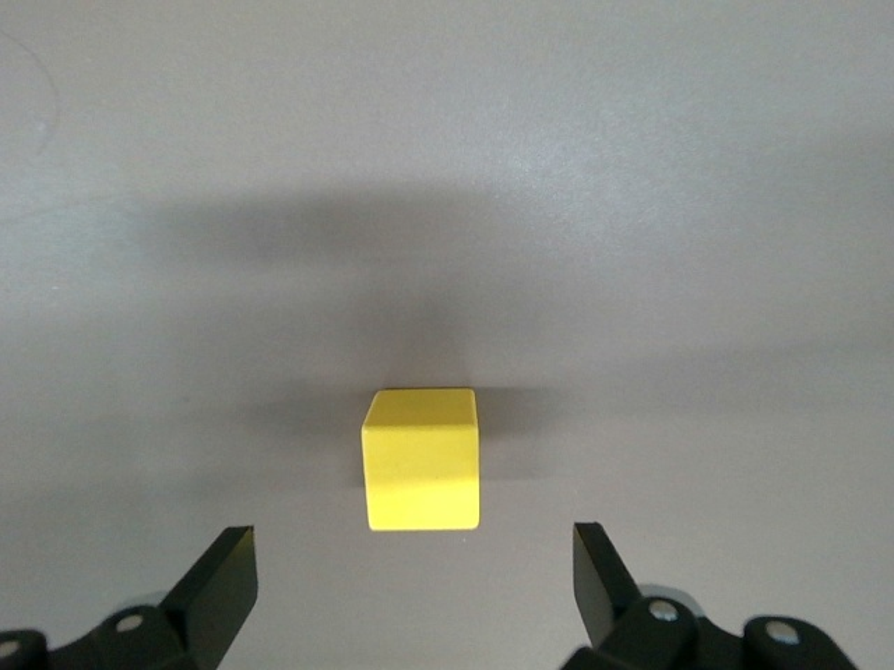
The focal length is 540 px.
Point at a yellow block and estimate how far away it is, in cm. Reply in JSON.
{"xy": [419, 461], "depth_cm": 22.9}
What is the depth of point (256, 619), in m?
0.307
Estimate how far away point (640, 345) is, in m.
0.264
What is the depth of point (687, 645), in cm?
9.5
